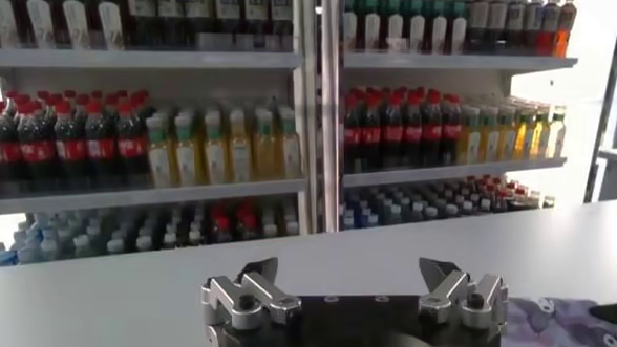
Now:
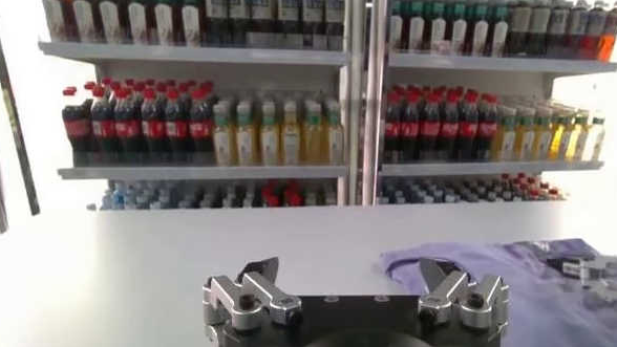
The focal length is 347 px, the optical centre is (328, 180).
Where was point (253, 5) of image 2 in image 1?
[186, 2]
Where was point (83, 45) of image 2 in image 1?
out of view
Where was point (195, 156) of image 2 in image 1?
[128, 179]
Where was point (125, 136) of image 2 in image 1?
[35, 160]
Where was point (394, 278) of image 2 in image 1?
hidden
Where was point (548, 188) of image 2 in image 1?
[514, 187]
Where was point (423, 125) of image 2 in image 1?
[385, 129]
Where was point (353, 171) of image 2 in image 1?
[313, 183]
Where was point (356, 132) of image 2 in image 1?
[314, 141]
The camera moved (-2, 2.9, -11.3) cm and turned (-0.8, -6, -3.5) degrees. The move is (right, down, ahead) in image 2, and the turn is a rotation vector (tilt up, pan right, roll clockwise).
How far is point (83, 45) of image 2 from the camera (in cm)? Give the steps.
Same point in image 1: out of view, so can't triangulate
Depth ≈ 97.7 cm
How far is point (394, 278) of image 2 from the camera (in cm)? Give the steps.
Same point in image 1: hidden, so can't triangulate
Depth ≈ 42.3 cm
